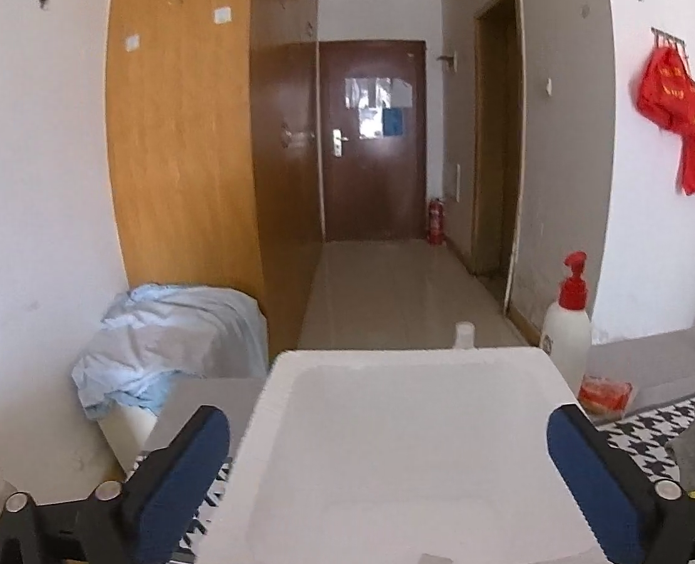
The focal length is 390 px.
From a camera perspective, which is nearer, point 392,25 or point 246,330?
point 246,330

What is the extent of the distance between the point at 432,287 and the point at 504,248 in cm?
58.0

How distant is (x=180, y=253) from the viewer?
1.352 metres

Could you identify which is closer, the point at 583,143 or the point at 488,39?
the point at 583,143

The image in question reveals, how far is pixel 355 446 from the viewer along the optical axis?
10.05 inches

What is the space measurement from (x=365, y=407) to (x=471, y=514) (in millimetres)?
137

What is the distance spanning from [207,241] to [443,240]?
278.1 centimetres

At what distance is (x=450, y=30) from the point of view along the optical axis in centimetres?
286.9

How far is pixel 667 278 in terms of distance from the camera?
124.2 cm

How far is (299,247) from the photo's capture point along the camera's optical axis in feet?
7.518

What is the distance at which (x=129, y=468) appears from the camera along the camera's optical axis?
110.2cm

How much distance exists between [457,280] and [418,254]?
0.702 metres

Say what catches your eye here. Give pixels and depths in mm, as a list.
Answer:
- white foam box (403, 461): 259 mm
- pale blue sheet (170, 342): 1069 mm

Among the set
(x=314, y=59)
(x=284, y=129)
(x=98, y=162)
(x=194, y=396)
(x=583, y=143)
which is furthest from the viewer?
(x=314, y=59)

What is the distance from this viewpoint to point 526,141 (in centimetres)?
179.7

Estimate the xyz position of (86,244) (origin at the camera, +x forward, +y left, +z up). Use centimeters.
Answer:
(111.2, 90.8, 13.6)

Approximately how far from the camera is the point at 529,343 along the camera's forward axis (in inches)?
74.14

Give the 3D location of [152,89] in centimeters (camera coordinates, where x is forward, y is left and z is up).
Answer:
(112.6, 70.9, 68.4)
